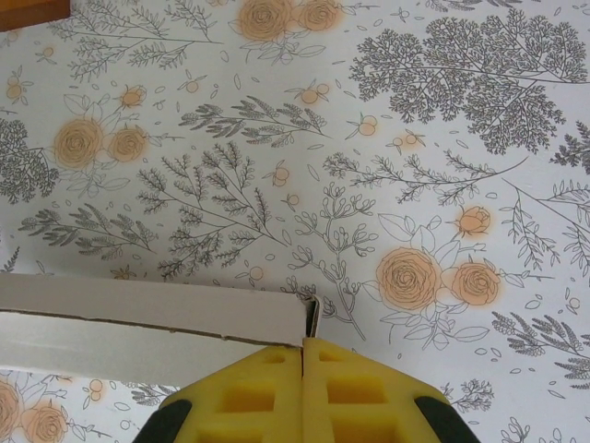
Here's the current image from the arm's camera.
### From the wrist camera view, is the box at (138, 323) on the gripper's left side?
yes

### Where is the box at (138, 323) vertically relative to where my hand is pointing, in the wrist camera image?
0.2 centimetres up

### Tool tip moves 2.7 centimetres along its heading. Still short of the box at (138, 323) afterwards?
no

